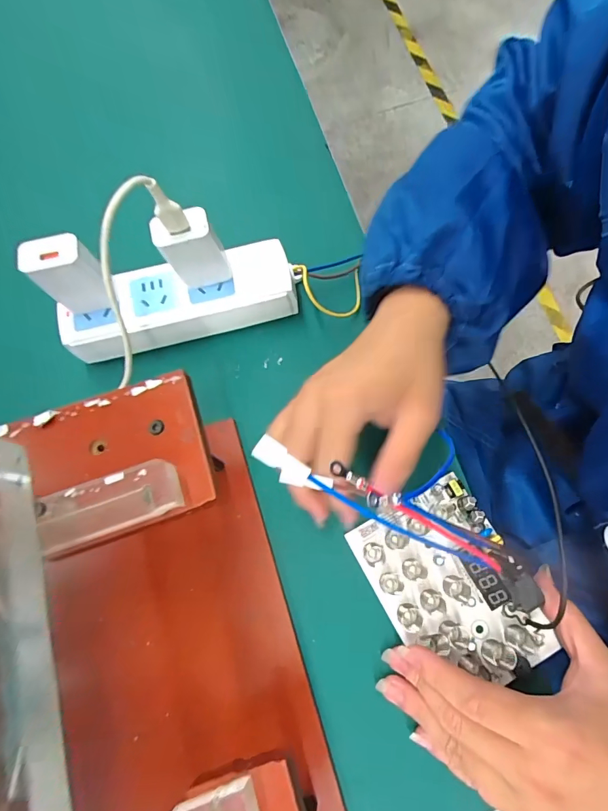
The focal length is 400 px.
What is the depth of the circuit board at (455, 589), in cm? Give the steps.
Edges: (424, 489), (531, 674)
Actual size ≈ 13.5 cm
Apparent size = √((531 - 424)² + (674 - 489)²) = 214 px
Distance from the camera = focal length × actual size / apparent size = 400 × 13.5 / 214 = 25.2 cm
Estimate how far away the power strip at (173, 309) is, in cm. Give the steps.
Edges: (58, 330), (292, 275)
Actual size ≈ 18.5 cm
Apparent size = √((292 - 58)² + (330 - 275)²) = 240 px
Distance from the camera = focal length × actual size / apparent size = 400 × 18.5 / 240 = 30.8 cm
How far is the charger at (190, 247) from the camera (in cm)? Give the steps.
Edges: (183, 210), (220, 283)
Actual size ≈ 5.6 cm
Apparent size = √((220 - 183)² + (283 - 210)²) = 82 px
Distance from the camera = focal length × actual size / apparent size = 400 × 5.6 / 82 = 27.3 cm
